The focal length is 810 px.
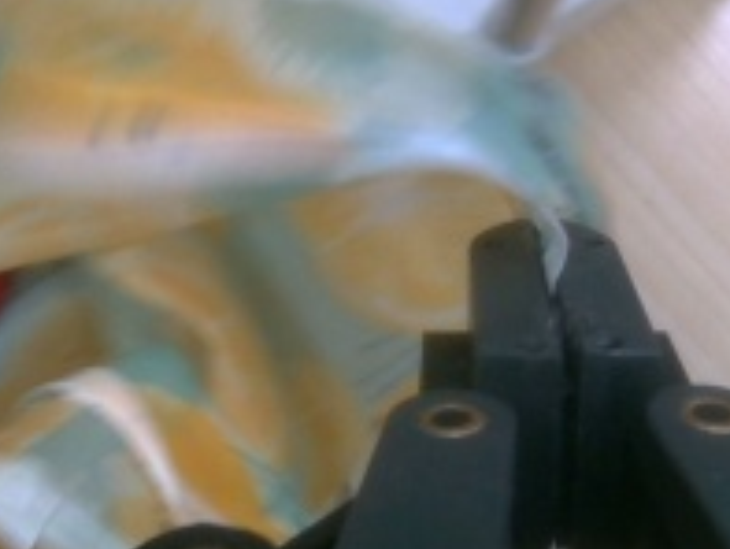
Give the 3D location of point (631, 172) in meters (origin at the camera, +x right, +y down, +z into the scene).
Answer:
(0.088, -0.034, 0.257)

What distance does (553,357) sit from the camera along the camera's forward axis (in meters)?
0.077

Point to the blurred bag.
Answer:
(138, 64)

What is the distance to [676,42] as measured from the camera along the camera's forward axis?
10.75 inches

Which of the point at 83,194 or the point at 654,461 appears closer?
the point at 654,461

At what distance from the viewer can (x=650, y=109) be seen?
26.4 centimetres

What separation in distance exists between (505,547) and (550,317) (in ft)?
0.107

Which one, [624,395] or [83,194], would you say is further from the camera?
[83,194]

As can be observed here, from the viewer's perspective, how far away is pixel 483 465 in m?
0.064

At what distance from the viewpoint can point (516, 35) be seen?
173 millimetres

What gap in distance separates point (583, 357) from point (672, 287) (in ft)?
0.610

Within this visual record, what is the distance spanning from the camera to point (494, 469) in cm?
6.4

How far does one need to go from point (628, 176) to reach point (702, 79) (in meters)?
0.051

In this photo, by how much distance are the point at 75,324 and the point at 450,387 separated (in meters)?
0.125

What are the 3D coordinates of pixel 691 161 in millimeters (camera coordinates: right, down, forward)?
(110, -38, 260)

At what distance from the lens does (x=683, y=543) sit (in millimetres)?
61

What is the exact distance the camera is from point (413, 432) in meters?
0.070
